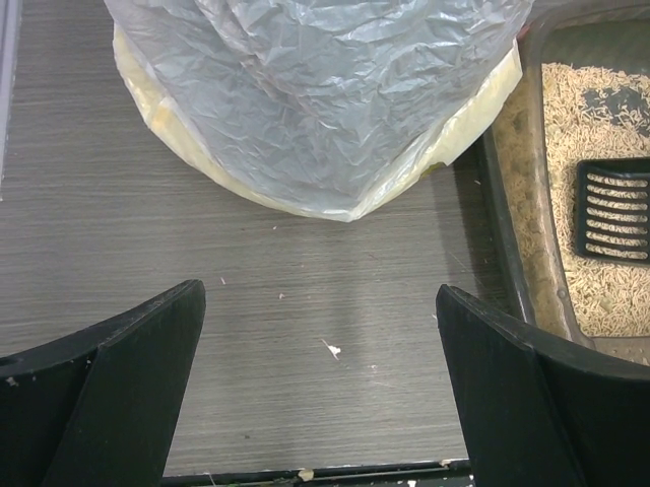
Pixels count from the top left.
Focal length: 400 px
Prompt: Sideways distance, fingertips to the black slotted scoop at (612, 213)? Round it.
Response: right 27 centimeters

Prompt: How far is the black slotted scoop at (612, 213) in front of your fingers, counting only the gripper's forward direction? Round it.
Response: approximately 18 centimeters

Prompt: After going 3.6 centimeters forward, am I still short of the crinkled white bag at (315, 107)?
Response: yes

